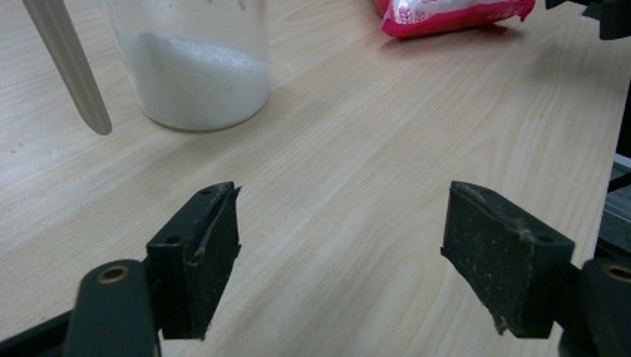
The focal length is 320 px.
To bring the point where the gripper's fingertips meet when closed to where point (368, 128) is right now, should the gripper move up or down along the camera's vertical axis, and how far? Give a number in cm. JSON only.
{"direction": "up", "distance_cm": 3.8}

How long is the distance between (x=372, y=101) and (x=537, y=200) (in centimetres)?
11.0

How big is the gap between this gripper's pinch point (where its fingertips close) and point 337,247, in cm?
3.6

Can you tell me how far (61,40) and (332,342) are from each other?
14.5 cm

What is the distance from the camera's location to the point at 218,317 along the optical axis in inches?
4.64

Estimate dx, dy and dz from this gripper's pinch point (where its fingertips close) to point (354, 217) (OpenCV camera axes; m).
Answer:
(0.009, 0.011, 0.039)

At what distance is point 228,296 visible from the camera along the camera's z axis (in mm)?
123

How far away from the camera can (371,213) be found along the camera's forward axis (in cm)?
15.5

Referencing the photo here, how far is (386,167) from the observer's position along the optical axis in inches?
6.92

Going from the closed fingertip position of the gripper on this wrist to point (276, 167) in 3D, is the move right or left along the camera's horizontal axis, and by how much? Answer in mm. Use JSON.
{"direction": "left", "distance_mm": 30}

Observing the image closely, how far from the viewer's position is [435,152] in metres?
0.187

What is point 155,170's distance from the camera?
0.160 meters

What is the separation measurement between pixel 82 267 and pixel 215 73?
0.328 ft

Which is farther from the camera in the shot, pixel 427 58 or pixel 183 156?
pixel 427 58

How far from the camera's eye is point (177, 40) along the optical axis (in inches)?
5.48

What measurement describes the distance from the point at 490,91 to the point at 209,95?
0.198m

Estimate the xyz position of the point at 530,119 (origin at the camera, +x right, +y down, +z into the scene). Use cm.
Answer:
(14.6, -4.0, 21.7)

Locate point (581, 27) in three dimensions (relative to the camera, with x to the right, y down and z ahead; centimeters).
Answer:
(27.8, -15.9, 33.6)

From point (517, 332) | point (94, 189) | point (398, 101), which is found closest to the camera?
point (517, 332)

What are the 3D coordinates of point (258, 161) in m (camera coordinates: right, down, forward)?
(-0.030, -0.009, 0.170)

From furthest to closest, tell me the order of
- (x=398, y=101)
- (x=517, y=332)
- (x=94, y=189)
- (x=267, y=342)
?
(x=398, y=101) → (x=94, y=189) → (x=267, y=342) → (x=517, y=332)

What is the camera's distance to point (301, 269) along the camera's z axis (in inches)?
5.23

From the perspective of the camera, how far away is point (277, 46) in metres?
0.249

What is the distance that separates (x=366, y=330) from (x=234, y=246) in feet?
0.207

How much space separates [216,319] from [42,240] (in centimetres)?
8.1

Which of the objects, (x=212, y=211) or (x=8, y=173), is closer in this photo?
(x=212, y=211)
